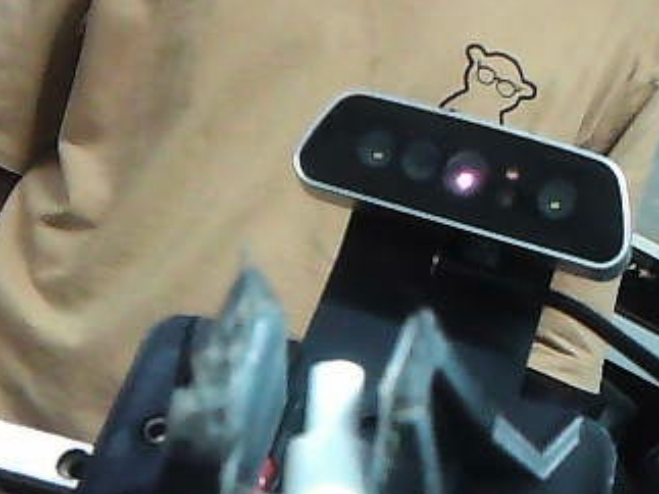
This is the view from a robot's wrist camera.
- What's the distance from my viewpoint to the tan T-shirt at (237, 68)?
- 21.9 in.
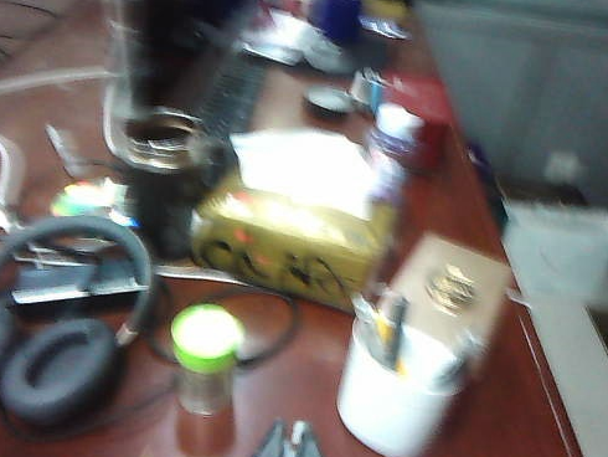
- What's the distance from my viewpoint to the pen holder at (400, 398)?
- 17.0 in.
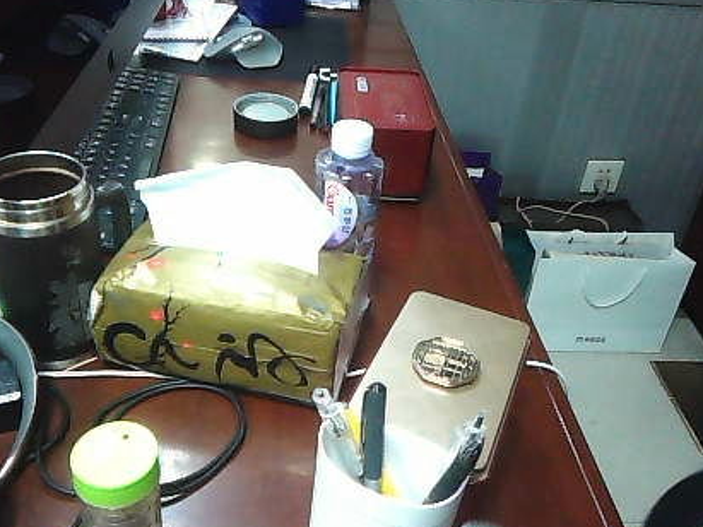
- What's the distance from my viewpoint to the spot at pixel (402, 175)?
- 33.4 in.
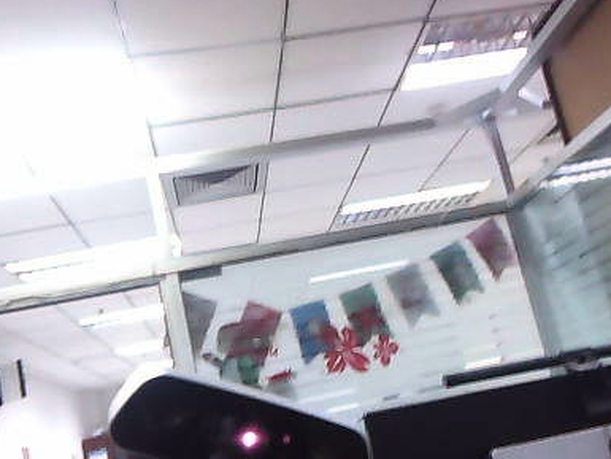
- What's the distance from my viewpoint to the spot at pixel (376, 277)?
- 136.0 in.
